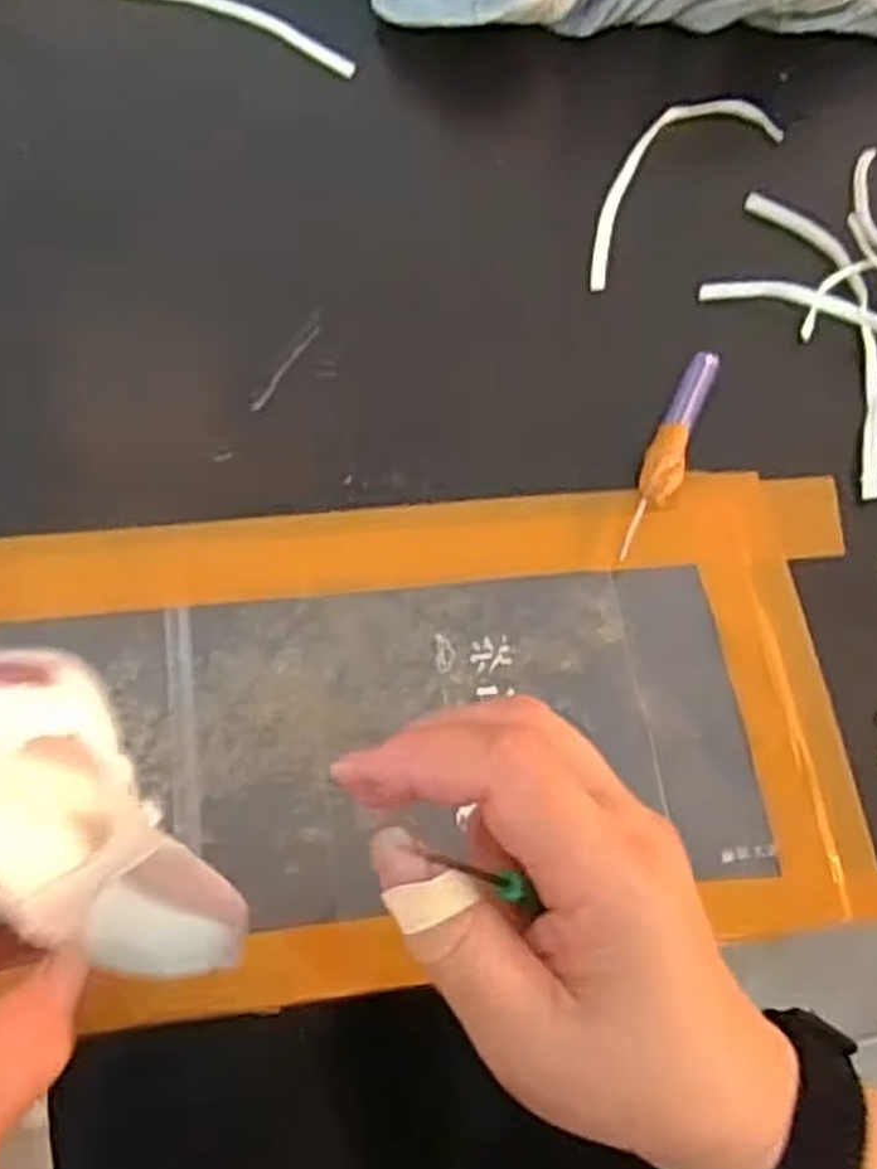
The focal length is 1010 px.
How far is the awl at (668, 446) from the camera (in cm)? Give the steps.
Endpoints: (696, 355), (626, 562)
Real span ≈ 10.0 cm
Span in the image = √((696 - 626)² + (562 - 355)²) = 219 px
Depth = focal length × real span / span in the image = 1010 × 10.0 / 219 = 46.1 cm
